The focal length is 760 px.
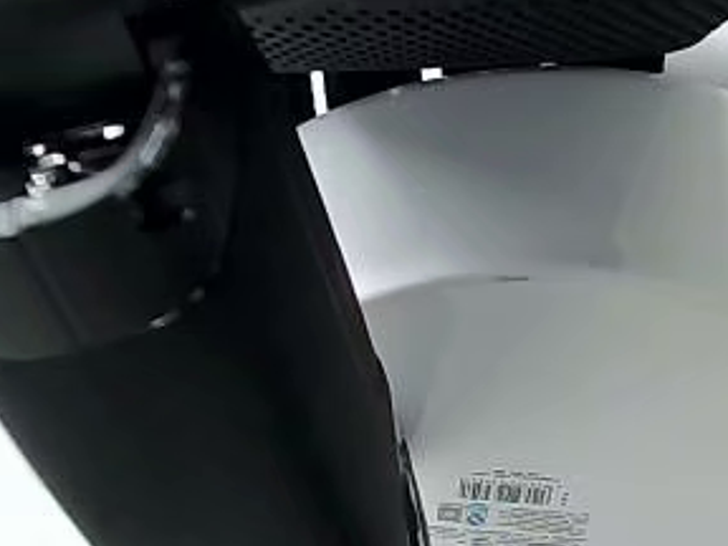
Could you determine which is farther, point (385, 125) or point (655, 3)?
point (385, 125)

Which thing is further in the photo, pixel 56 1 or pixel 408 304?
pixel 408 304

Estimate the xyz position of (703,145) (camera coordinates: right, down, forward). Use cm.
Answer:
(4.4, -1.6, 9.6)

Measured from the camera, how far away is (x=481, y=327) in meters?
0.094

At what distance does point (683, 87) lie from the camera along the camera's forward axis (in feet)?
0.327

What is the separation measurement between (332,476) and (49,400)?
0.025 m

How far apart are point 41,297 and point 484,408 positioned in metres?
0.064

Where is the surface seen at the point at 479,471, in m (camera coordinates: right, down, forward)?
(0.017, 0.029, 0.109)

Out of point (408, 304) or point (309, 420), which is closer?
point (309, 420)

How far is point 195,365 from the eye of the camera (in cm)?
5.8

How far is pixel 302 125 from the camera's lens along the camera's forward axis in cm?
10.2

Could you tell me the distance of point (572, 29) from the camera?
0.233 feet

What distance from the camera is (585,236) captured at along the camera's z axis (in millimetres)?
90

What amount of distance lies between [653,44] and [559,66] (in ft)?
0.085

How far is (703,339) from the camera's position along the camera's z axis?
0.091 metres

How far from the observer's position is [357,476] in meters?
0.071

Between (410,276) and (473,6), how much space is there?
0.035m

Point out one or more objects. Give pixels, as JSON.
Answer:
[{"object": "small label", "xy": [509, 511]}]
